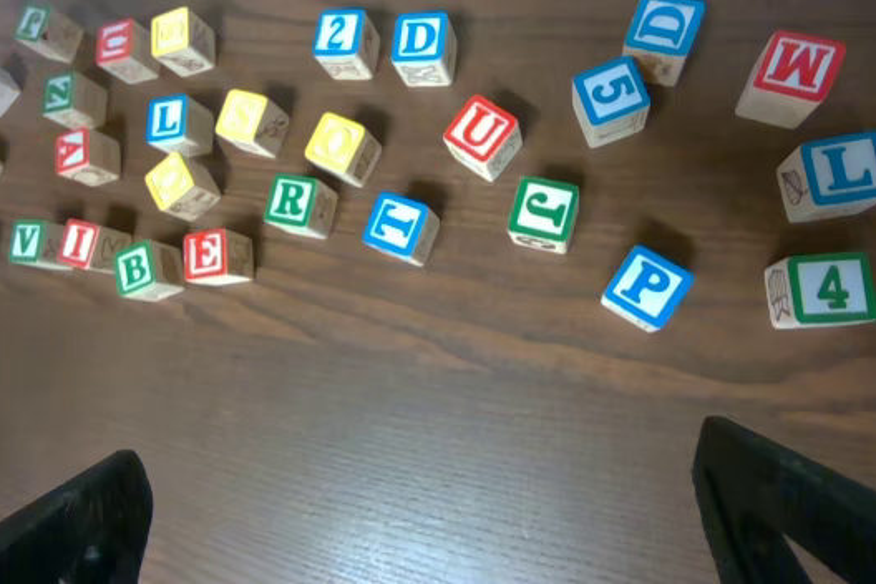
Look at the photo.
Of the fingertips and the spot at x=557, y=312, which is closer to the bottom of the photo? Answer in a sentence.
The fingertips are closer to the bottom edge than the spot at x=557, y=312.

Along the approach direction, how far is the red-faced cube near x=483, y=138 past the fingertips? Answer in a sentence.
The axial distance from the jaws to the red-faced cube near x=483, y=138 is 22.0 cm.

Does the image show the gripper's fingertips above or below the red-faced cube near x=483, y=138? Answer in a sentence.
The gripper's fingertips appear below the red-faced cube near x=483, y=138 in the image.

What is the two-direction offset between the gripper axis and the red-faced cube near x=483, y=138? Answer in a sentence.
Before approaching the red-faced cube near x=483, y=138, the arm must first move 4.1 cm to the right and 2.2 cm up.

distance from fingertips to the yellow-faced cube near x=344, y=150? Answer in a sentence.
The distance from the fingertips to the yellow-faced cube near x=344, y=150 is 24.4 cm.

